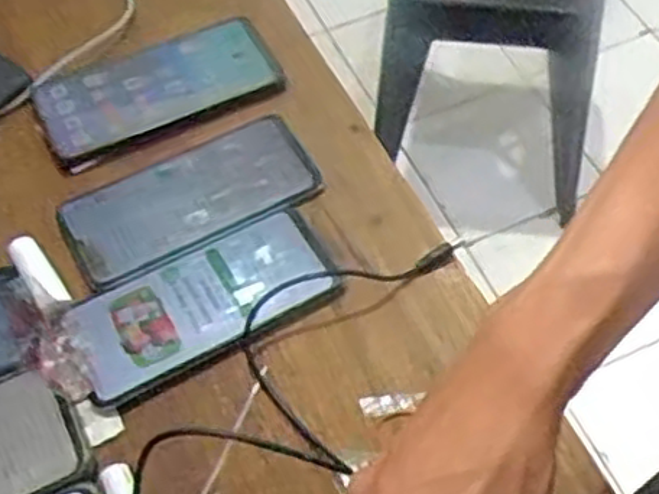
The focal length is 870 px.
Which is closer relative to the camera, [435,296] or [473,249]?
[435,296]

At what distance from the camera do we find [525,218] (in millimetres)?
1530

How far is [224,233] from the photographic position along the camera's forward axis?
56.9cm

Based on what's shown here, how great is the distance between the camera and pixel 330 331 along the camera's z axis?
0.537 metres

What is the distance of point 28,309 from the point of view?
517 millimetres

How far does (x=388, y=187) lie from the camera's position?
1.944 feet

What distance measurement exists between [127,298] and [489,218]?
107.3cm

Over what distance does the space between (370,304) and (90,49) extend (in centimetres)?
30.7

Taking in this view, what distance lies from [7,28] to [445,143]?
0.947 m

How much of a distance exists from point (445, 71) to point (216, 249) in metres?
1.124

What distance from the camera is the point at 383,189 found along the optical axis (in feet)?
1.938

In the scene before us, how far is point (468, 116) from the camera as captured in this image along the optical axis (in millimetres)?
1602

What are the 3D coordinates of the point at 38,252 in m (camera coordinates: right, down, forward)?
(-0.182, 0.003, 0.556)

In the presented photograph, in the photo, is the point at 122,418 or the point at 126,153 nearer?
the point at 122,418

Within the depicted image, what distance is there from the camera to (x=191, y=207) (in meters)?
0.581

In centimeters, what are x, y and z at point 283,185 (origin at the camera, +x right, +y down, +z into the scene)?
(-3.0, -4.1, 58.8)

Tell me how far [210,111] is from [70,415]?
23.7 centimetres

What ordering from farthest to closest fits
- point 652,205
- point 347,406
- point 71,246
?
1. point 71,246
2. point 347,406
3. point 652,205

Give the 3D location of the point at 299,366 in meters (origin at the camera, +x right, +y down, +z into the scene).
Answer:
(-0.018, 0.072, 0.525)

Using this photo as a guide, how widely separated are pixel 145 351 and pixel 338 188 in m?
0.168

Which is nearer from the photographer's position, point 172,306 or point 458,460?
point 458,460

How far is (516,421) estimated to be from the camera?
0.340m

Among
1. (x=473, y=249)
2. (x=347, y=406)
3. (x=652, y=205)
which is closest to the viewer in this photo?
(x=652, y=205)
